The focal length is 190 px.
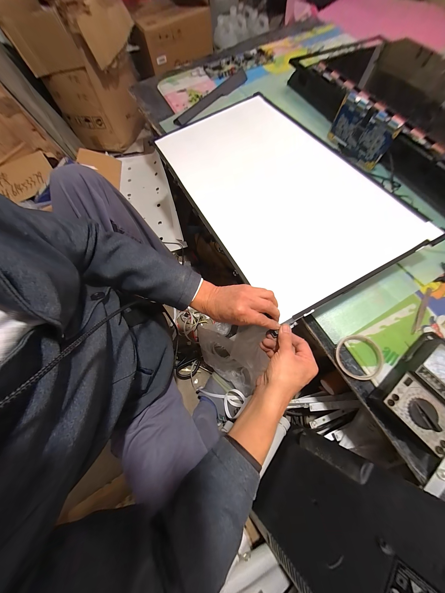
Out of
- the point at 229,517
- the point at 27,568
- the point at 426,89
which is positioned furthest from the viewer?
the point at 426,89

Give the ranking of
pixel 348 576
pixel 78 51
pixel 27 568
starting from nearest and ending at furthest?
1. pixel 27 568
2. pixel 348 576
3. pixel 78 51

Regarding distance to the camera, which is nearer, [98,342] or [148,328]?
[98,342]

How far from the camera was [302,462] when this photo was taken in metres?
0.427

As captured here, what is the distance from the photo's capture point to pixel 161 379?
42.1cm

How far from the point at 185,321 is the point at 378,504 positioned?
635 mm

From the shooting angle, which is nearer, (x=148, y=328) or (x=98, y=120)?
(x=148, y=328)

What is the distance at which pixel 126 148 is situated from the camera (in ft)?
3.434

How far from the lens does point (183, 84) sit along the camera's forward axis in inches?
30.79

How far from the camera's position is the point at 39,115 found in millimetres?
657

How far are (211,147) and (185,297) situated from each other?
2.286 feet

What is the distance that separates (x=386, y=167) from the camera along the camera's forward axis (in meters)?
0.567

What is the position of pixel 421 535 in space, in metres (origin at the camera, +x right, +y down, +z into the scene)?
(0.277, 0.333, 0.264)

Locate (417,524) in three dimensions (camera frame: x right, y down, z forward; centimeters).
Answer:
(28.2, 33.0, 27.3)

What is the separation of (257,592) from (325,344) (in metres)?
0.448

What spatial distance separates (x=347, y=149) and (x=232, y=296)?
0.643 m

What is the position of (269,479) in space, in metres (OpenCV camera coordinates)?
(0.106, 0.416, 0.430)

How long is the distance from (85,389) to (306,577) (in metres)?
0.423

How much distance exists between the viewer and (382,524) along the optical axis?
29.0 centimetres

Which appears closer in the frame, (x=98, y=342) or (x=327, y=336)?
(x=98, y=342)

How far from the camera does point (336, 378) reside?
22.41 inches

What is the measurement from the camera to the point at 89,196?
0.380m

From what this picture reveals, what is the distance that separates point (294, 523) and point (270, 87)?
4.312ft
